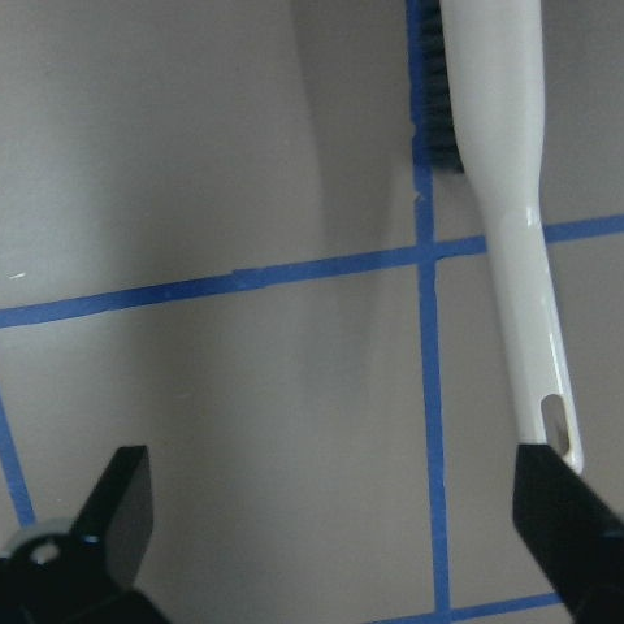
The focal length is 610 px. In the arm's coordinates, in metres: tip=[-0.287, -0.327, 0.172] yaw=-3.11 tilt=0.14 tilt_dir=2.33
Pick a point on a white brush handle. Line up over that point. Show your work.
White brush handle: at (492, 35)
Going straight down, the gripper lands at: (285, 286)
Gap right in the image ≈ 0.080 m
Gap up in the image ≈ 0.114 m
Image right, in the arm's axes = (cos(yaw), sin(yaw)) = (cos(-3.11), sin(-3.11)) = (-1.000, -0.032)
Image up, in the arm's axes = (-sin(yaw), cos(yaw)) = (0.032, -1.000)
Move = gap right × image right + gap up × image up = 0.080 × (-1.000, -0.032) + 0.114 × (0.032, -1.000) = (-0.076, -0.117) m
New position = tip + move = (-0.287, -0.327) + (-0.076, -0.117) = (-0.363, -0.444) m
Distance to move = √((-0.076)² + (-0.117)²) = 0.140 m
Lined up before the move (within 0.02 m)? 0.140 ≥ 0.02, so no
